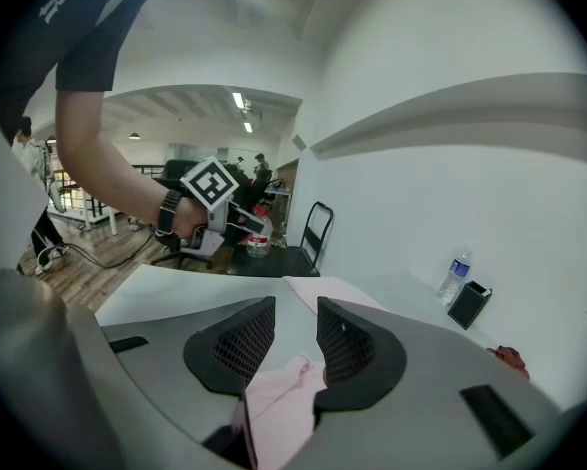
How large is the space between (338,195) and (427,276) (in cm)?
91.9

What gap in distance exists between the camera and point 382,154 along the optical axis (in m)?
0.741

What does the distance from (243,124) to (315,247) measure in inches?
192.46

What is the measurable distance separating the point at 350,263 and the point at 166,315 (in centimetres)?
100.3

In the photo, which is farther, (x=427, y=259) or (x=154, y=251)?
(x=154, y=251)

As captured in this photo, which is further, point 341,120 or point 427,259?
point 341,120

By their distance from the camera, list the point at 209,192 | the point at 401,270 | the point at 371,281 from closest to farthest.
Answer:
the point at 209,192, the point at 371,281, the point at 401,270

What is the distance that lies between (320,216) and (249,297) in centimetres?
128.3

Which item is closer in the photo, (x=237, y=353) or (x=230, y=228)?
(x=237, y=353)

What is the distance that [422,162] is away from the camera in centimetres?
50.0

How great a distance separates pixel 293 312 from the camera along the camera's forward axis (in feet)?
1.056

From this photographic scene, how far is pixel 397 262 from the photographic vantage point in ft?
2.081

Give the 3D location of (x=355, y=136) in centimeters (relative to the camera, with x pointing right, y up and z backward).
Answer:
(47.7, 75.0, -97.9)

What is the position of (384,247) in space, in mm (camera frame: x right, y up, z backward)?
(473, -70, -723)

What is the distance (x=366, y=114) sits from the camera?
652 mm

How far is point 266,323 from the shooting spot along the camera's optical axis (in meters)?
0.097

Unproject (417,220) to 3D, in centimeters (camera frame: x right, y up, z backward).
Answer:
(53.3, 5.6, -54.4)

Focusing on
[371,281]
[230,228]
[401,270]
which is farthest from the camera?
[401,270]

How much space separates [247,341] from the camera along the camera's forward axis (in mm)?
78

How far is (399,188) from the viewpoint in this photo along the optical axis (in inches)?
25.16

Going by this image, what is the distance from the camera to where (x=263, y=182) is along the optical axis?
75.99 inches

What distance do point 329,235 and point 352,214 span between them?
0.359 metres

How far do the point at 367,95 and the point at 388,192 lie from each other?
592mm
